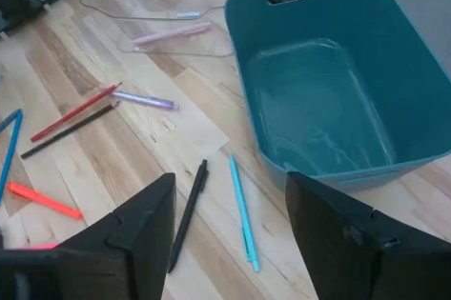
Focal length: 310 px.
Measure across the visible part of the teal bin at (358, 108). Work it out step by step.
Real size ≈ 21.3 cm
Edge pixels: (247, 101), (431, 53)
Apparent size = √((431 − 247)² + (101 − 53)²) = 190 px
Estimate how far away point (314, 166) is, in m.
0.386
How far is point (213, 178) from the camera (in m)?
0.406
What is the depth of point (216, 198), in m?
0.392
